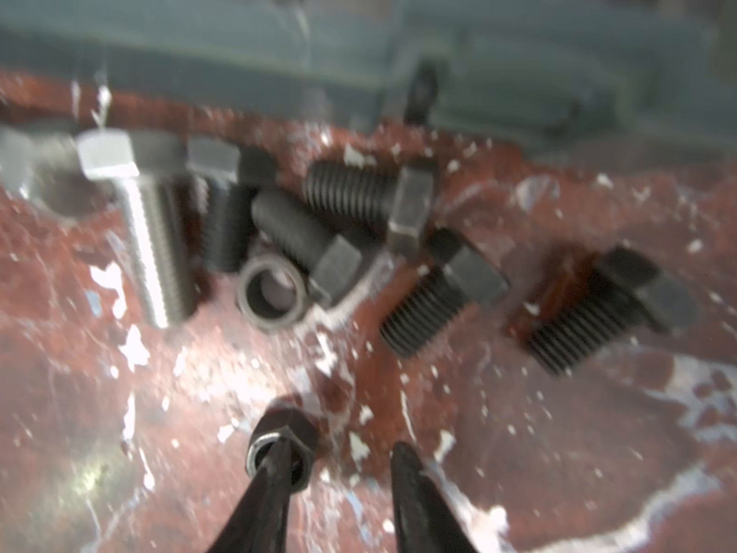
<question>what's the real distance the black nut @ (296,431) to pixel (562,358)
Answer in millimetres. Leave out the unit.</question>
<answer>78</answer>
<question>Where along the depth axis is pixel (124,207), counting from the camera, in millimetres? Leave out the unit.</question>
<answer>77</answer>
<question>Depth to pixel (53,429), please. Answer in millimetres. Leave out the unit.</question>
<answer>103</answer>
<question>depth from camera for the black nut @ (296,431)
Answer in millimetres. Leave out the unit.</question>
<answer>96</answer>
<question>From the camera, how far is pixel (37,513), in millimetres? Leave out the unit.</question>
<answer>108</answer>
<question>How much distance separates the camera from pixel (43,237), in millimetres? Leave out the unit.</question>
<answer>94</answer>
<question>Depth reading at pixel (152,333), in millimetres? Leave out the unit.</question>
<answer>99</answer>
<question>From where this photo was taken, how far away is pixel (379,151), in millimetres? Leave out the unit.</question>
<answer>92</answer>
